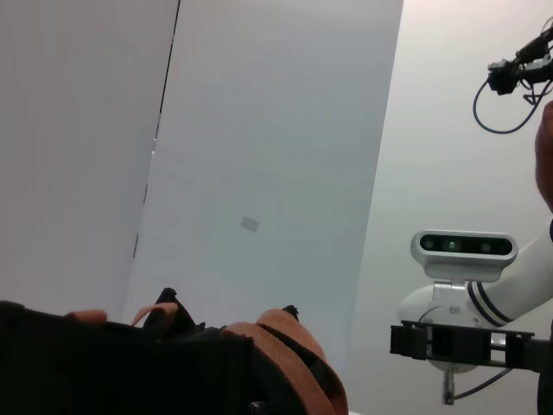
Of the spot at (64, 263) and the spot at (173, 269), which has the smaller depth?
The spot at (64, 263) is nearer.
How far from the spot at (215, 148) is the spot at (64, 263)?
I get 0.330 m.
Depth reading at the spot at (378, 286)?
Around 2.290 m.
